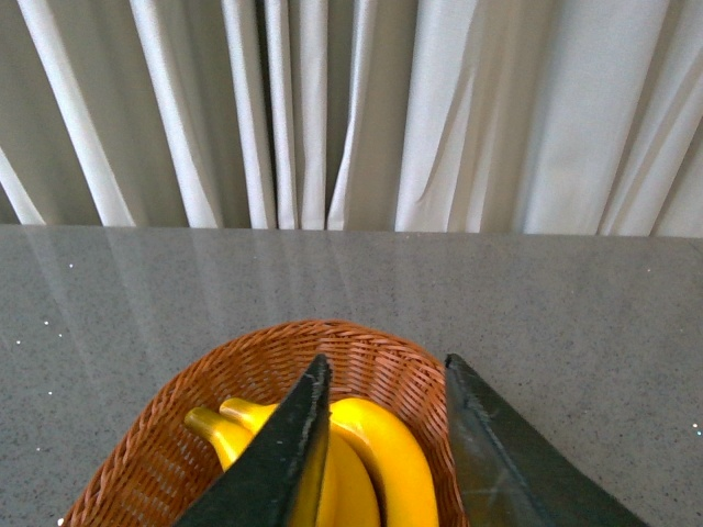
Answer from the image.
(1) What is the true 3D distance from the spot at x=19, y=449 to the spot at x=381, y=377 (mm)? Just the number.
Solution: 293
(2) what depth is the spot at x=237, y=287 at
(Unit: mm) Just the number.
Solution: 523
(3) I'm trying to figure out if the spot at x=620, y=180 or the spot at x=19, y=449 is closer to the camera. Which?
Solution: spot at x=19, y=449
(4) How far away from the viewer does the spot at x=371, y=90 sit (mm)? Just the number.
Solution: 530
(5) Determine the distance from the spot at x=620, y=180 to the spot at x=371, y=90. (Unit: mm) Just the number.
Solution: 340
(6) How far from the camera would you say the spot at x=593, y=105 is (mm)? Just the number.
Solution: 503
